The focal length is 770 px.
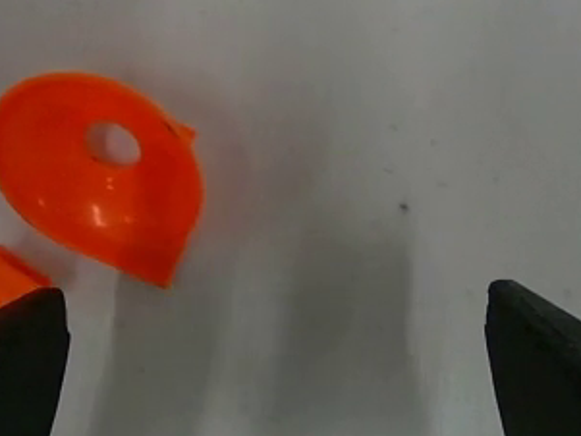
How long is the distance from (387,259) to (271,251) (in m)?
0.028

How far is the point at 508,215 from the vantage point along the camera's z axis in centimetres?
19.1

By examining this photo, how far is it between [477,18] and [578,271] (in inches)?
2.72

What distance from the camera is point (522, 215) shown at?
0.628ft

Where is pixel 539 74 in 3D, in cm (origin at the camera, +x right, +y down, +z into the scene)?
(6.4, -3.7, 19.3)

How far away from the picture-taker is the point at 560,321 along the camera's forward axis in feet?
0.390

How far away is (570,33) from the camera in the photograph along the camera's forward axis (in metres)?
0.194

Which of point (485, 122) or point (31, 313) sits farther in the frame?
point (485, 122)

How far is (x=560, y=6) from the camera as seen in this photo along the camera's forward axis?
19.4 centimetres

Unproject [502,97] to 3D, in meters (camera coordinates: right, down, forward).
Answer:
(0.054, -0.030, 0.191)

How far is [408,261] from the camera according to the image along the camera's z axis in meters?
0.187

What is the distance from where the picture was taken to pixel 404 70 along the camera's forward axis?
7.40 inches

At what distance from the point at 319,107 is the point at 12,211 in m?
0.076

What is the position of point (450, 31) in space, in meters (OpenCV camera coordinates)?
(0.040, -0.047, 0.190)

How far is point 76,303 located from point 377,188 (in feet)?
0.250

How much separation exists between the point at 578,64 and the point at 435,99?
0.131 ft

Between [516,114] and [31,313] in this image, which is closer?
[31,313]

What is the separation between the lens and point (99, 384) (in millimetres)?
177

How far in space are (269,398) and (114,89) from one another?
0.262 feet

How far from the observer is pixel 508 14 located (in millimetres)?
192
